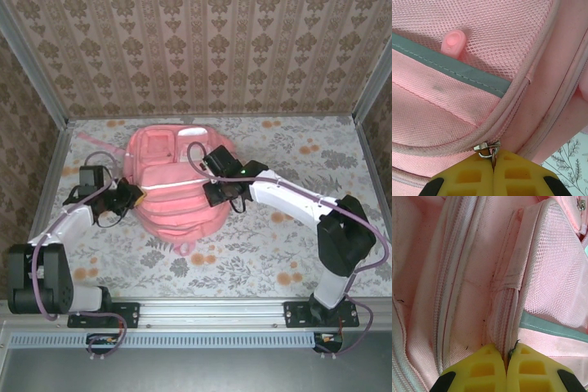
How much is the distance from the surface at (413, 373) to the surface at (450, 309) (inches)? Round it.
2 inches
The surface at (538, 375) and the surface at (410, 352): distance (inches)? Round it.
3 inches
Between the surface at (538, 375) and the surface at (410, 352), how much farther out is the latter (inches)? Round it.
2 inches
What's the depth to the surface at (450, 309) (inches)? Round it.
4 inches
